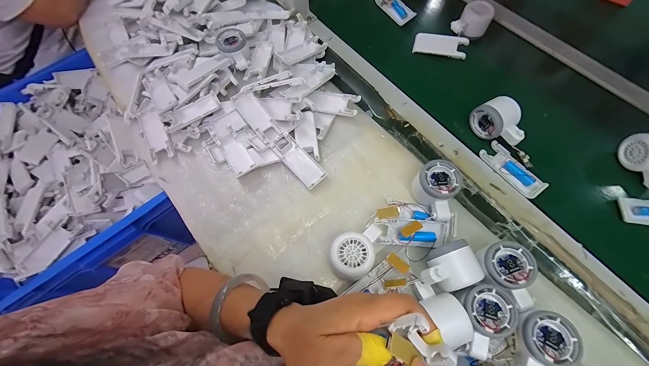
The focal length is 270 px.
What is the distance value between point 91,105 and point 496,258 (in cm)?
89.9

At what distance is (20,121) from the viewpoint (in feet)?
2.06

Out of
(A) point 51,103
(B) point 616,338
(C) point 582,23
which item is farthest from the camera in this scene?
(C) point 582,23

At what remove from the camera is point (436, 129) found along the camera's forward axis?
1.612 ft

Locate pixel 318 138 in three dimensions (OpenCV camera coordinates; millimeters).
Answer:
(-10, -78, 479)

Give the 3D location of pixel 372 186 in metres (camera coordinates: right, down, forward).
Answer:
(0.076, 0.005, 0.438)

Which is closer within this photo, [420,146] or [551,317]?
[551,317]

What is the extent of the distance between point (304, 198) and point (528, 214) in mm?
348

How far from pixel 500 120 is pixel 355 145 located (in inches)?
9.25

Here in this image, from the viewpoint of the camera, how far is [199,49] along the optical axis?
556 mm

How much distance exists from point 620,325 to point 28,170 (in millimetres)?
1058

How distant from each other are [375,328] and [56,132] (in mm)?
798

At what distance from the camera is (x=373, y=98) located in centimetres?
52.2

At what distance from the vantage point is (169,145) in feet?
1.58

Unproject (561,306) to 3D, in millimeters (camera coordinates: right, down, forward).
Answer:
(317, 165, 367)

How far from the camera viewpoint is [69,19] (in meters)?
0.67

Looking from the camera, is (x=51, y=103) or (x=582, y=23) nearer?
(x=51, y=103)

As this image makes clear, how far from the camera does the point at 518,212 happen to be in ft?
1.40

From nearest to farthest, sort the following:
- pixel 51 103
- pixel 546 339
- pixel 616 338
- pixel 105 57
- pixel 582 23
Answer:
1. pixel 546 339
2. pixel 616 338
3. pixel 105 57
4. pixel 51 103
5. pixel 582 23

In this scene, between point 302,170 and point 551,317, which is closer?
point 551,317

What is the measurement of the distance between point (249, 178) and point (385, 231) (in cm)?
23.8

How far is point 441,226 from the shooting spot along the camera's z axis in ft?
1.30

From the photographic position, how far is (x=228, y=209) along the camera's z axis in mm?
441
